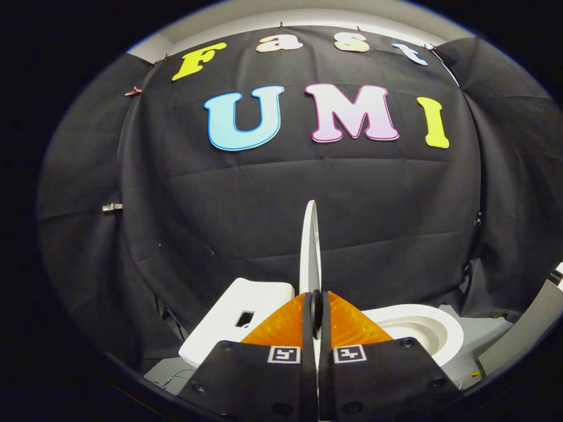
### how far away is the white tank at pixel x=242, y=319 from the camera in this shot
Around 0.356 metres

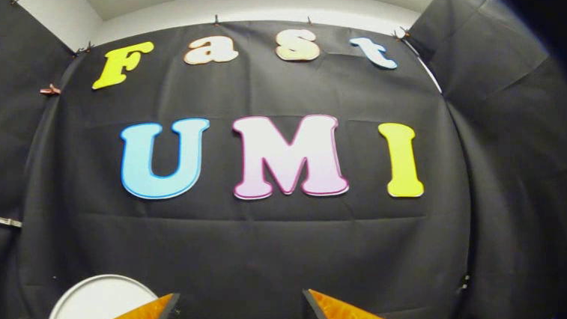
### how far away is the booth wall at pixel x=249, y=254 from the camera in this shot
Around 0.654 metres

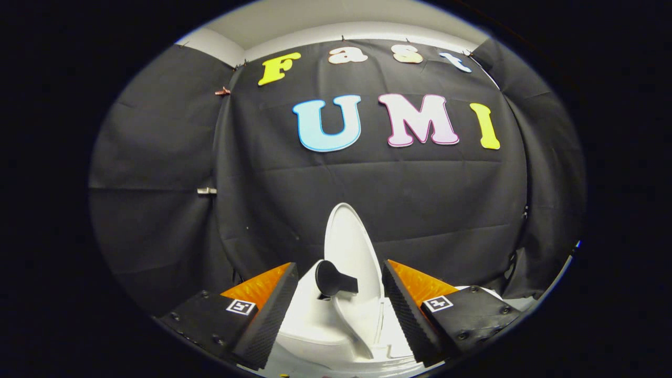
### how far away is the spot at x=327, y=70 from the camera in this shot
Around 0.712 metres

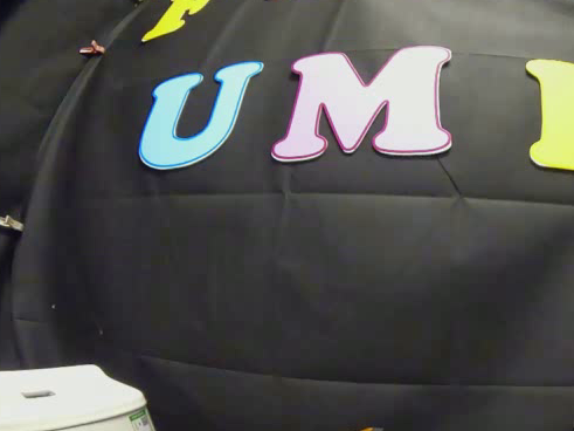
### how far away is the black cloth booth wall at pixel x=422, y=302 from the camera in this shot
Around 0.605 metres

